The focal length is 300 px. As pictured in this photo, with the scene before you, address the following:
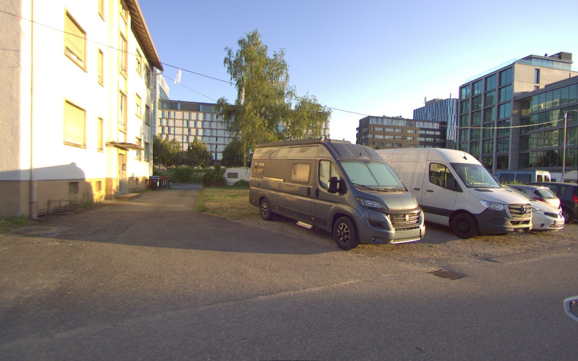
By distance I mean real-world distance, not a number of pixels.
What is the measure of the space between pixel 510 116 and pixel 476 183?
223 feet

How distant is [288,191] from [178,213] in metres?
3.84

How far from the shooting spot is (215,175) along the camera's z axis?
103ft

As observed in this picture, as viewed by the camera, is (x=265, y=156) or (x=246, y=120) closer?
(x=265, y=156)

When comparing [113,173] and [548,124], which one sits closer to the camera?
[113,173]

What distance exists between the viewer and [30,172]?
305 inches

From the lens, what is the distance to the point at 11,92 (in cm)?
725

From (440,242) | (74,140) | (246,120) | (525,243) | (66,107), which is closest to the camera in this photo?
(440,242)

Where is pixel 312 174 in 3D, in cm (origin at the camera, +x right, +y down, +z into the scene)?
(53, -20, 757)

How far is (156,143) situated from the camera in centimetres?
6941

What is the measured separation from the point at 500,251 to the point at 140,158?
21400 millimetres

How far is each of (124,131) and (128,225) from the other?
1052 centimetres

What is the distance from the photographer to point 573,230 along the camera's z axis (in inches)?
390

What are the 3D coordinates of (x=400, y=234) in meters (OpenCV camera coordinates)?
(2.30, 1.05, 6.24)

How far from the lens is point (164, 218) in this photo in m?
8.43

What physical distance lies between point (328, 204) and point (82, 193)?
987cm

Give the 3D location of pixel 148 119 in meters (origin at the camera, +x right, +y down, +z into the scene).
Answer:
(-11.54, -4.89, 23.95)

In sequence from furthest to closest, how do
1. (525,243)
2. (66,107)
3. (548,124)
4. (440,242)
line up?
1. (548,124)
2. (66,107)
3. (525,243)
4. (440,242)

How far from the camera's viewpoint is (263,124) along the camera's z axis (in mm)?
24066

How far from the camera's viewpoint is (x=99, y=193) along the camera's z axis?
12.3m

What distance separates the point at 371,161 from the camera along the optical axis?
24.8 ft

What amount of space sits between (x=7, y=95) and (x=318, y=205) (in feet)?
26.3

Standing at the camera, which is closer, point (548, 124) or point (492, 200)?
point (492, 200)
